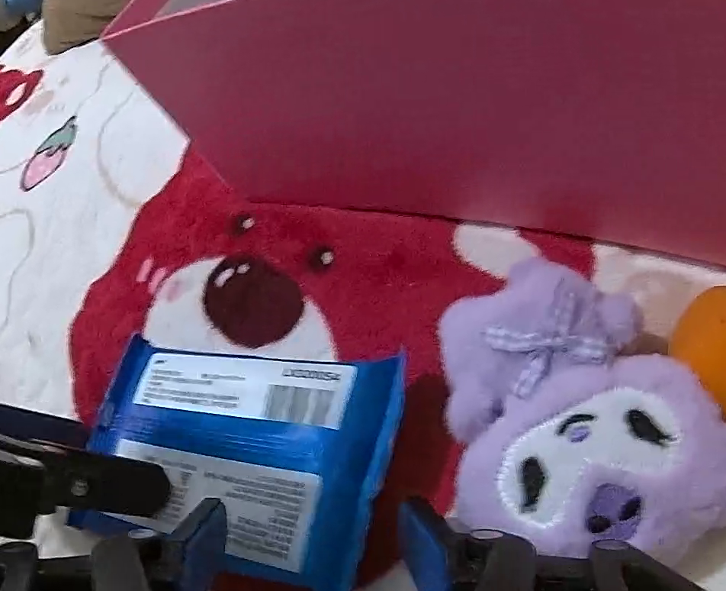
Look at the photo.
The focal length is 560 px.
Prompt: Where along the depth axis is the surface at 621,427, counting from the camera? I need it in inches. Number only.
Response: 4.9

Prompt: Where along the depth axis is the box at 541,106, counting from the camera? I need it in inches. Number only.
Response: 5.9

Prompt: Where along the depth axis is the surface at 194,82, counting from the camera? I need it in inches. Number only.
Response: 7.7

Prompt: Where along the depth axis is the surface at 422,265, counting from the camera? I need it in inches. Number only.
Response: 8.3

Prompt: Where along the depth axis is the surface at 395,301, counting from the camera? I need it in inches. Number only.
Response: 8.1

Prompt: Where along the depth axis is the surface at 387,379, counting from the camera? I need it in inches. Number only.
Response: 6.1

